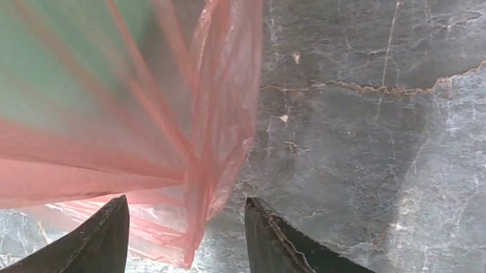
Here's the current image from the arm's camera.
How far past the fingertips, in the pointing direction, is the trash bag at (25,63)? I need it in cm. A rough figure will do. Answer: 8 cm
On which side, left or right, of the fingers is the trash bag? Answer: left
